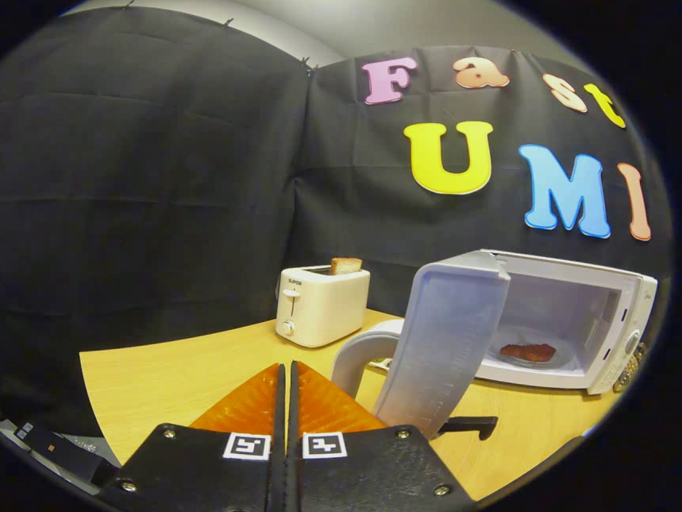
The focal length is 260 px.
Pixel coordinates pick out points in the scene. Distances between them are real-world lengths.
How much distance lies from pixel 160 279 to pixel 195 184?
0.36 m

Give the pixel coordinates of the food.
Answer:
[527,352]

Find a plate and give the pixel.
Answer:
(559, 359)

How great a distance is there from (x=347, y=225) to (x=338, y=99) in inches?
26.02

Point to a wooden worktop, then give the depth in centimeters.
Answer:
[175,380], 28.6 centimeters

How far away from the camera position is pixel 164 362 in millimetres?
326

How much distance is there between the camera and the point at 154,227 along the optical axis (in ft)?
2.00

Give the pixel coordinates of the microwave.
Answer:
(570, 316)

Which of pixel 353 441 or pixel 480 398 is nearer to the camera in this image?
pixel 353 441

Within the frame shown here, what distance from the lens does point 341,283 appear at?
0.51 m

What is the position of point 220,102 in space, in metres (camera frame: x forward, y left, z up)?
(0.696, 0.391, 0.632)

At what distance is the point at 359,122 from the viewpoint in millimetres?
907

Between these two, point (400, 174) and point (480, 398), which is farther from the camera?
point (400, 174)

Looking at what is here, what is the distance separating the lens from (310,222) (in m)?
0.97

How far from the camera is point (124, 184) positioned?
1.680 ft

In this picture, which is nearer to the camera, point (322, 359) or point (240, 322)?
point (322, 359)

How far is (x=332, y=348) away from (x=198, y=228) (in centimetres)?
57.7

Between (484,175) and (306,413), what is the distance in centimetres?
82.8

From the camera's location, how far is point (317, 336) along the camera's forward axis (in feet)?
1.56

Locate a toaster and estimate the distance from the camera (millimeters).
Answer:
(321,304), 477 millimeters

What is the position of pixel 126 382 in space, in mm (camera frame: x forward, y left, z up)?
(237, 300, -215)

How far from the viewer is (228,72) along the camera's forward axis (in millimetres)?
686
